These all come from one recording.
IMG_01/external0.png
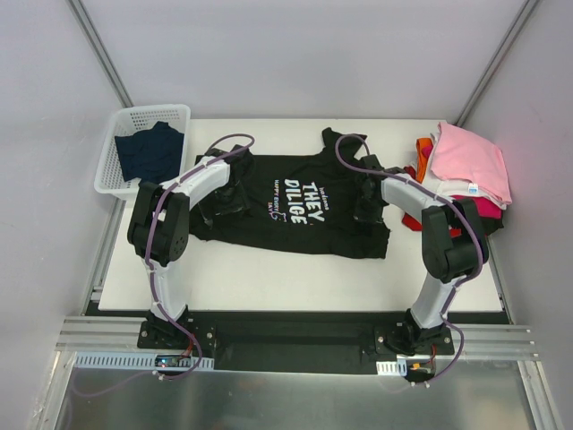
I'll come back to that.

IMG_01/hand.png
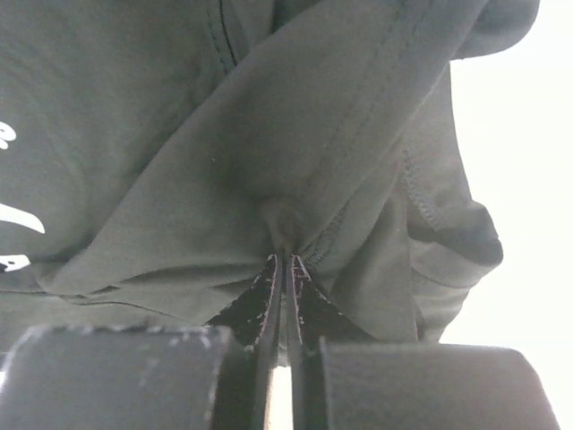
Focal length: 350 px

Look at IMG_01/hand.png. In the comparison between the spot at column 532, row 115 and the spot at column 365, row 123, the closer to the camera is the spot at column 365, row 123.
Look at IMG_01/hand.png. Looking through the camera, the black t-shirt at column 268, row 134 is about 13.3 cm away.
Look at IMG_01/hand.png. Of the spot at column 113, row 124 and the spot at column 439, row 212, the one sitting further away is the spot at column 439, row 212.
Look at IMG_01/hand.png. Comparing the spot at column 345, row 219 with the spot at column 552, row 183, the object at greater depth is the spot at column 552, row 183.
